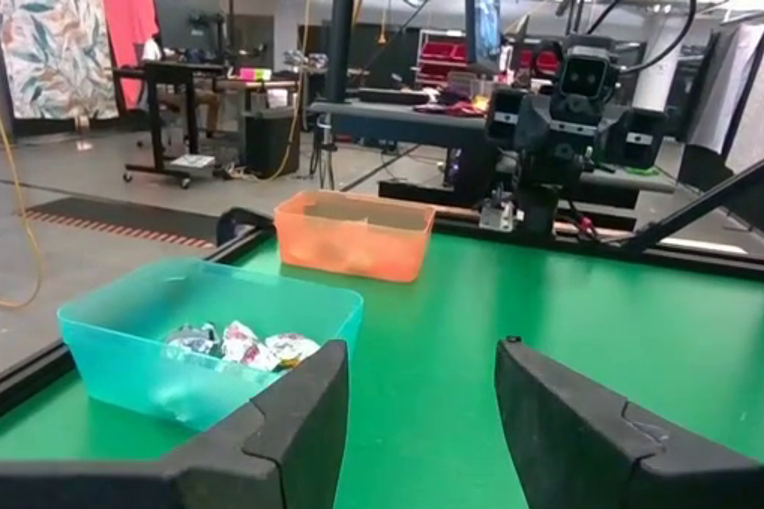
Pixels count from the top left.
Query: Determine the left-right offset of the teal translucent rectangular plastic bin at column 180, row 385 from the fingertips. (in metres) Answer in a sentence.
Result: The TCP must translate sideways to align with the teal translucent rectangular plastic bin at column 180, row 385, by 0.135 metres left.
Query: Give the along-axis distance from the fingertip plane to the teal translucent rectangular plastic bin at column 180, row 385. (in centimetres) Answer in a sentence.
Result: Ignoring sideways offset, the teal translucent rectangular plastic bin at column 180, row 385 is ahead of the fingertips along the gripper's pointing direction by 16.3 centimetres.
